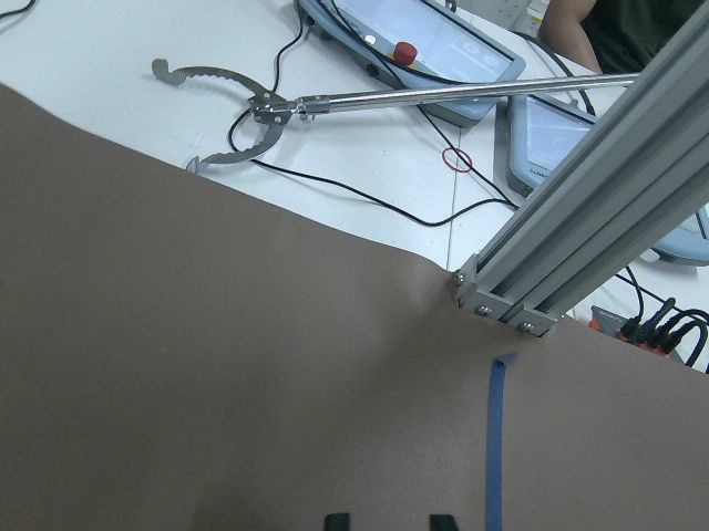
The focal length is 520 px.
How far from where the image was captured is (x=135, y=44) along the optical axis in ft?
1.795

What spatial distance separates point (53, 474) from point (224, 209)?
17.2 centimetres

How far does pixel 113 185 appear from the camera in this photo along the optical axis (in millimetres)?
309

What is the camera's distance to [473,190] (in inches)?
23.88

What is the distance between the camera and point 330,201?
0.514 meters

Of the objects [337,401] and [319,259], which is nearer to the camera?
[337,401]

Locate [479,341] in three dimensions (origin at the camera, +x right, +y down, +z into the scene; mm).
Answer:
(80, 47, 334)

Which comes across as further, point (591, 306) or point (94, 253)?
point (591, 306)

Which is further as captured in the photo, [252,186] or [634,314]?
[634,314]

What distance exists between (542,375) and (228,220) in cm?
22.5

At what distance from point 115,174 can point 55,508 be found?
0.621 ft

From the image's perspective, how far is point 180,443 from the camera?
0.784 feet

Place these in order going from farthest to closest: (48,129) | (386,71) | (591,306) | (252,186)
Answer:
(386,71) → (591,306) → (252,186) → (48,129)

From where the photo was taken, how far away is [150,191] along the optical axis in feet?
1.034

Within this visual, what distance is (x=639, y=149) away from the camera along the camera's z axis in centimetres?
24.2

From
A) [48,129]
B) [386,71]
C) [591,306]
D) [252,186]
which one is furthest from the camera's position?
[386,71]

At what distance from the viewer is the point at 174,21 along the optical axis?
593 mm

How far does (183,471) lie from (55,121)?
232mm

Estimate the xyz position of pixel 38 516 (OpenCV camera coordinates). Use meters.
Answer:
(-0.127, 0.099, 0.205)

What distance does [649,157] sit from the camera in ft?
0.791

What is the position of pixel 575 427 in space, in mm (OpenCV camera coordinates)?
(137, 99, 321)

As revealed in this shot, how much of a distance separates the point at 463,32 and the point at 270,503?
745 mm

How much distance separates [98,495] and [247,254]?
14.8 centimetres
